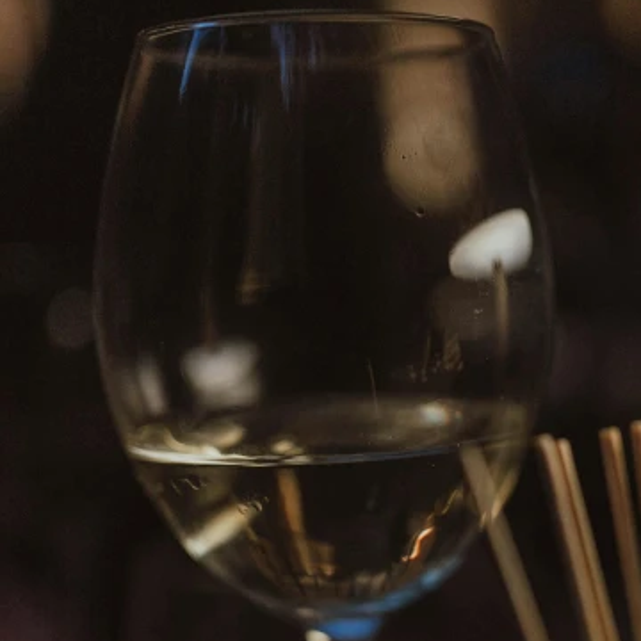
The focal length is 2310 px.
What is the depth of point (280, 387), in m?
0.45
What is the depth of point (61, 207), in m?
0.59
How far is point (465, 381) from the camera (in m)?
0.45
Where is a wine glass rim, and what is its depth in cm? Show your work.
Position in the image: (312, 18)
Edge pixels: (137, 32), (483, 22)
Span in the image = √((483 - 137)² + (32 - 22)²) = 346 px
Actual span ≈ 6.4 cm
Depth = focal length · actual span / span in the image = 2310 · 6.4 / 346 = 42.7 cm
